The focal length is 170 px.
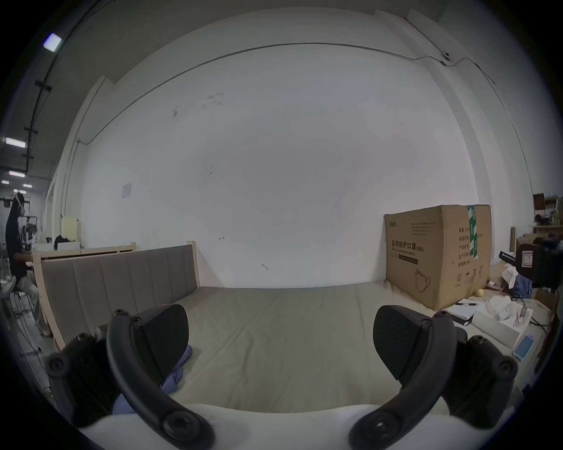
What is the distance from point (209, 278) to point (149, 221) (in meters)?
0.895

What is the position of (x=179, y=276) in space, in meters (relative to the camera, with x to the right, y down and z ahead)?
(-0.728, 0.358, 1.006)

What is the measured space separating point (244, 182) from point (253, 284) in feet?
2.611

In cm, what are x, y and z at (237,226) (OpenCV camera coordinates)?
(-34.0, 0.2, 124.4)

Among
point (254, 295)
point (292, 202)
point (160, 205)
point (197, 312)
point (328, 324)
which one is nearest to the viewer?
point (328, 324)

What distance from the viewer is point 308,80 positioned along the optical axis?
3.911 ft

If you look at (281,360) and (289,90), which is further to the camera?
(289,90)

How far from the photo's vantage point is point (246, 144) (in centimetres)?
125.0

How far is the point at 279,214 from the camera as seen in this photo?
1206 mm

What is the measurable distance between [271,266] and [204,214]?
0.689 meters

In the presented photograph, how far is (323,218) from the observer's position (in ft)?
3.828

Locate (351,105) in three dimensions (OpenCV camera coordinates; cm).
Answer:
(61.5, -106.6, 113.9)

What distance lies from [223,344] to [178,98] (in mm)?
2426

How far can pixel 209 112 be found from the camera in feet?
4.289

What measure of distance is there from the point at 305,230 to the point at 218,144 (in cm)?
105.2

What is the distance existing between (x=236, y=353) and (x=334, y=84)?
6.670 feet

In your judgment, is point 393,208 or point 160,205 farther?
point 160,205

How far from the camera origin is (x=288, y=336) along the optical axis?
0.564m

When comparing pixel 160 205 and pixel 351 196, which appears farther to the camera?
pixel 160 205

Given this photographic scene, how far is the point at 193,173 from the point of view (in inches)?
51.33

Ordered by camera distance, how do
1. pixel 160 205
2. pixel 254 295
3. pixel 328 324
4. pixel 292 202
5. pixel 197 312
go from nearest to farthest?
pixel 328 324
pixel 197 312
pixel 254 295
pixel 292 202
pixel 160 205

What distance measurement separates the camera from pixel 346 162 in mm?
1150

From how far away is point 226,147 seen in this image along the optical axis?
50.06 inches
